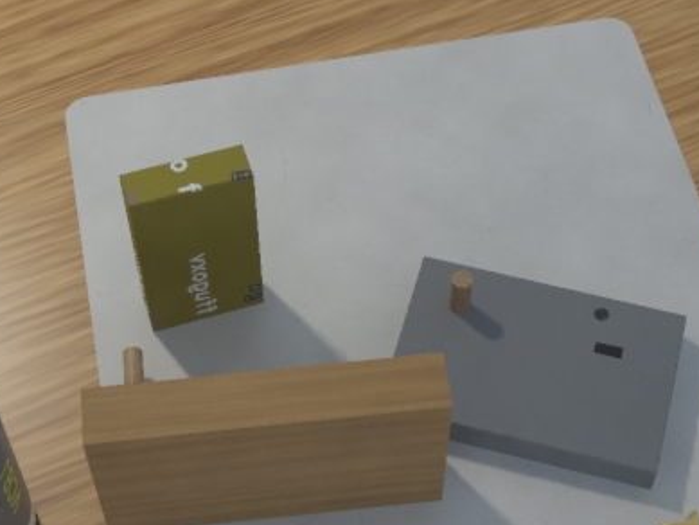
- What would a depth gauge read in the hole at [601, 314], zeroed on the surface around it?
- About 0.5cm.
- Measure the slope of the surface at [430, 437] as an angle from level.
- About 90 deg.
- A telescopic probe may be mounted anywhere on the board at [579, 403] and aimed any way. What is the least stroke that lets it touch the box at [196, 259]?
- About 7.3cm.
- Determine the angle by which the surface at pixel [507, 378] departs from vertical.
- About 90 deg.
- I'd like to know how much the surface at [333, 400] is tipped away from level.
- About 0 deg.
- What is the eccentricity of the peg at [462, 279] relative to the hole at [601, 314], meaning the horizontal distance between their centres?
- About 7.0cm.
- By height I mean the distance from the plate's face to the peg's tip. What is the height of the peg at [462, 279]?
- About 2.4cm.
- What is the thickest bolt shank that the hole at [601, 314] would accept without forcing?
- About 0.8cm.
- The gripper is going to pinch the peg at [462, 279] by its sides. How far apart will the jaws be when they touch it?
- About 1.0cm.
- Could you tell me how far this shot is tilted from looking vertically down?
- About 34 deg.
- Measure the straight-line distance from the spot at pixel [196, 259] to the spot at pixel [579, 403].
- About 19.4cm.
